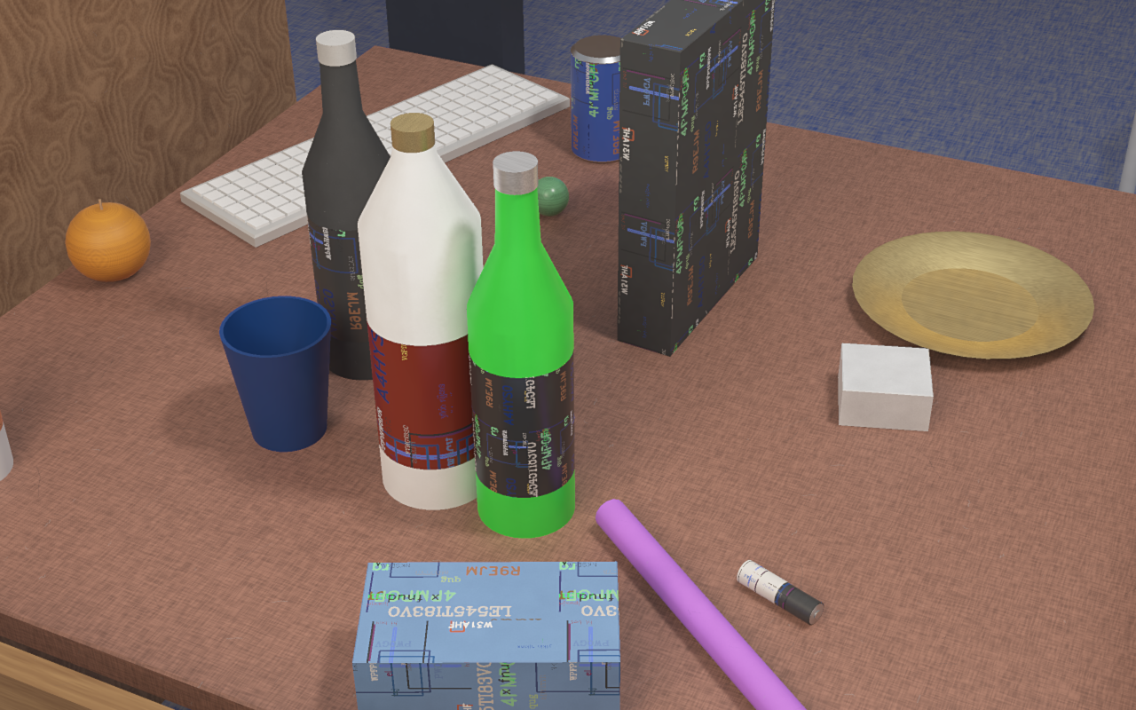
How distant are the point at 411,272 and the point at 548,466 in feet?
0.589

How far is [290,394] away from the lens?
1250 millimetres

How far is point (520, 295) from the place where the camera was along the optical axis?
108.9 cm

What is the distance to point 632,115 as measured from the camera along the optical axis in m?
1.283

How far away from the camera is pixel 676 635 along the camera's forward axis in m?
1.115

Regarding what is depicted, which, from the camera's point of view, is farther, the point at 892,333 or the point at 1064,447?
the point at 892,333

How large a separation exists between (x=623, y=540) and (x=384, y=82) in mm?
872

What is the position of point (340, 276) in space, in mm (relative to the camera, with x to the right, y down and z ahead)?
(-189, -65, 1312)

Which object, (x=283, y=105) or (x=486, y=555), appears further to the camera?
(x=283, y=105)

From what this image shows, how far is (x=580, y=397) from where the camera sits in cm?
134.8

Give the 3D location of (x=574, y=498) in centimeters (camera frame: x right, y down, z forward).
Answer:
(0.5, 11.1, 122.2)

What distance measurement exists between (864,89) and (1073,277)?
7.411ft

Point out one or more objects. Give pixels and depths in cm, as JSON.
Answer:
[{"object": "ball", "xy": [552, 196], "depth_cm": 157.4}, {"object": "can", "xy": [595, 98], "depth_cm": 164.5}]

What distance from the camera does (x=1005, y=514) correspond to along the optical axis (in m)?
1.218

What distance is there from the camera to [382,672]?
39.92 inches

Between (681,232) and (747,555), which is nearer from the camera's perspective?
(747,555)

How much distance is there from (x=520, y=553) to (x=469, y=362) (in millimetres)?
154

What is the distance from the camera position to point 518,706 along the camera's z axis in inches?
40.60
